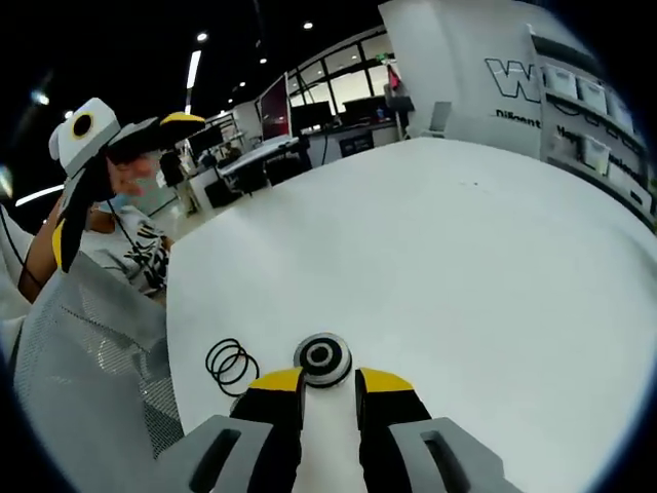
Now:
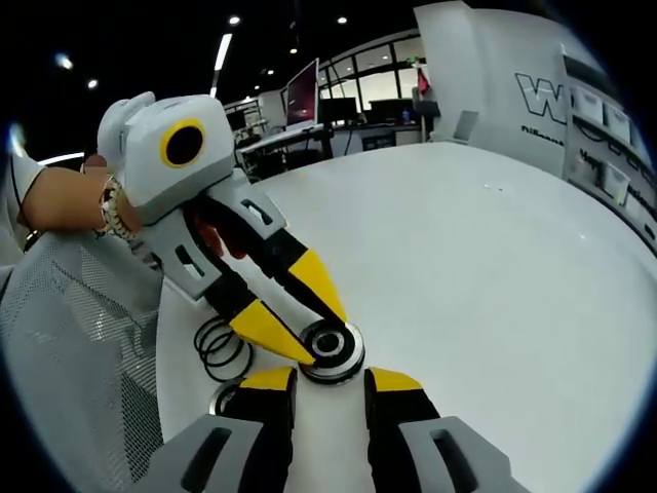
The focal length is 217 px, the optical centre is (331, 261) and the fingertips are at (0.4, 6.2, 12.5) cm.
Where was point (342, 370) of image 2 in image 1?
[333, 376]
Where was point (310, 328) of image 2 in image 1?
[304, 343]
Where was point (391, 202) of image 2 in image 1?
[371, 211]
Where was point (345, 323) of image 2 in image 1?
[333, 336]
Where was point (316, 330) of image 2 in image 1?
[309, 344]
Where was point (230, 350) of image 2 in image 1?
[239, 369]
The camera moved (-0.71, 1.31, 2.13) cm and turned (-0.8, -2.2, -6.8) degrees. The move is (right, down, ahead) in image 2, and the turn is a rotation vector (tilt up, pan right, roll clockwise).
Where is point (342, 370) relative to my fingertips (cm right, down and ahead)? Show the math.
Match in image 1: (333, 376)
Lens distortion: too large to triangulate
Estimated depth ~ 11.0 cm
Right of the camera ~ 0.6 cm
Down from the camera ~ 6.0 cm
Offset = (right, down, depth) - fingertips = (0.6, 6.0, 11.0) - (0.4, 6.2, 12.5) = (0.2, -0.2, -1.5) cm
Would closing now pinch that exact spot? yes
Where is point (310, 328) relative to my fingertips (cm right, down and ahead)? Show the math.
Match in image 1: (304, 343)
Lens distortion: small
With the camera's turn undone = (304, 343) rotated by (0.8, 2.2, 6.8) degrees = (303, 336)
Shift in y = 336 - 328 = 8 px, too small to triangulate
Estimated depth ~ 13.4 cm
Right of the camera = (x - centre x) * depth / focal length = (310 - 331) * 13.4 / 217 = -1.3 cm
Down from the camera = (y - centre y) * depth / focal length = (328 - 261) * 13.4 / 217 = 4.1 cm
Offset = (right, down, depth) - fingertips = (-1.3, 4.1, 13.4) - (0.4, 6.2, 12.5) = (-1.7, -2.1, 0.9) cm
Would closing now pinch that exact spot? no
